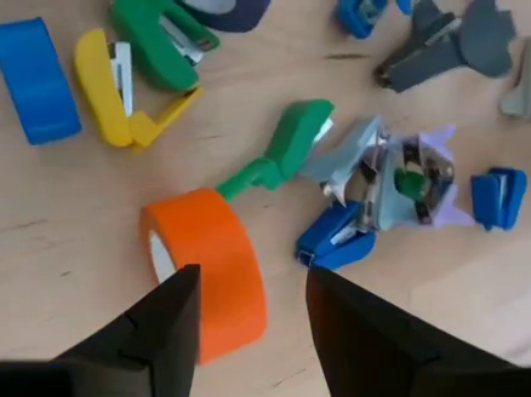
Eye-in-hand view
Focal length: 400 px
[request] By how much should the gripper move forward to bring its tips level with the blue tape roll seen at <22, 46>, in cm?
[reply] The blue tape roll seen at <22, 46>: 3.7 cm.
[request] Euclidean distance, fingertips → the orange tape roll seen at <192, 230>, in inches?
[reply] 1.2 in.
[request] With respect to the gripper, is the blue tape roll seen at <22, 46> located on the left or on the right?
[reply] Confirmed: left.
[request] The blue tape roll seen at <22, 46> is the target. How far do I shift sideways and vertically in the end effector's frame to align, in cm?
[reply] Shift 7.3 cm left and 6.3 cm up.
